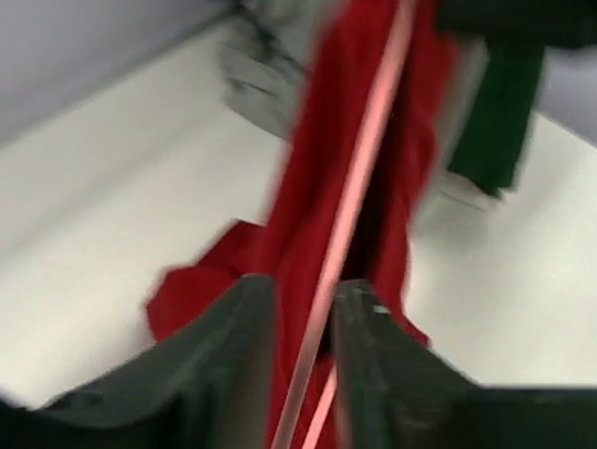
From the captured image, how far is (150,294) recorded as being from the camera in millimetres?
533

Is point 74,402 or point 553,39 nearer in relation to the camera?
point 74,402

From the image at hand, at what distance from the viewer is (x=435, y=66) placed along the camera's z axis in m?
0.176

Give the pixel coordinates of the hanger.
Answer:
(369, 137)

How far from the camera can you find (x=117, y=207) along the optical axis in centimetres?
59.4

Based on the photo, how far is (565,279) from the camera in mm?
598

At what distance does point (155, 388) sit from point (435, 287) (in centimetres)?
52.0

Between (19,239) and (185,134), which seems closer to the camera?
(19,239)

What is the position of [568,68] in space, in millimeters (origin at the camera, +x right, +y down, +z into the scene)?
(341, -197, 736)

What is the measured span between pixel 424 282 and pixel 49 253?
0.352 m

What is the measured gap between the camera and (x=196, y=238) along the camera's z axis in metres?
0.582

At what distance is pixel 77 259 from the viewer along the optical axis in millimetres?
555

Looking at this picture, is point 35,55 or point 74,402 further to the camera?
point 35,55

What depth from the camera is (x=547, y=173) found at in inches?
27.07

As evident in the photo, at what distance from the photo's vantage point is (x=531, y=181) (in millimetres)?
676

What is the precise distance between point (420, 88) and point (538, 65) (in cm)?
33.6

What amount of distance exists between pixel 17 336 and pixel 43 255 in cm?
8.1

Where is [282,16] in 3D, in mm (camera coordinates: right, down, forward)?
(-17, -224, 644)
